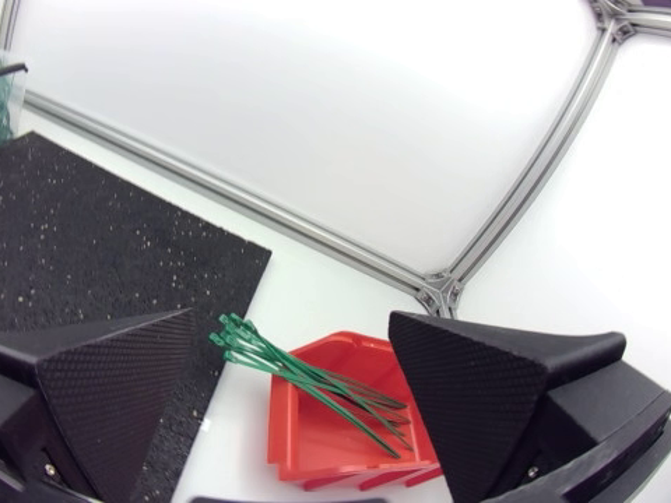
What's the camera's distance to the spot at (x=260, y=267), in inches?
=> 19.0 in.
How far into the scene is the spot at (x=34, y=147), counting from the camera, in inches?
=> 15.0 in.
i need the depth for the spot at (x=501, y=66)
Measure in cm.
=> 43.2 cm.
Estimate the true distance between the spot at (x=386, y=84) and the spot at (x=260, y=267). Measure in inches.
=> 14.5 in.
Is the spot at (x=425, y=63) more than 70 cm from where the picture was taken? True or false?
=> False.
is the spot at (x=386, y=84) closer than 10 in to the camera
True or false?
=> False.
